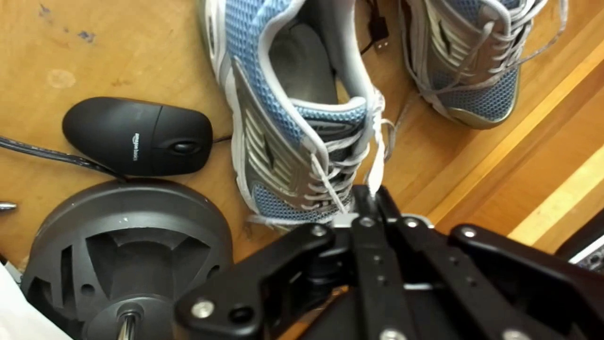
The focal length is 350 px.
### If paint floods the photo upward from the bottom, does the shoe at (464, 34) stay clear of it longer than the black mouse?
yes

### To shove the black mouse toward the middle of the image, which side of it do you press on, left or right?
left

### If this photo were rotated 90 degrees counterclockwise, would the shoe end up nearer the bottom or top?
top

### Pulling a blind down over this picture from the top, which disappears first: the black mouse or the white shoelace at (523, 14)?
the white shoelace

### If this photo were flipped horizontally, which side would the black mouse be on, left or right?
right

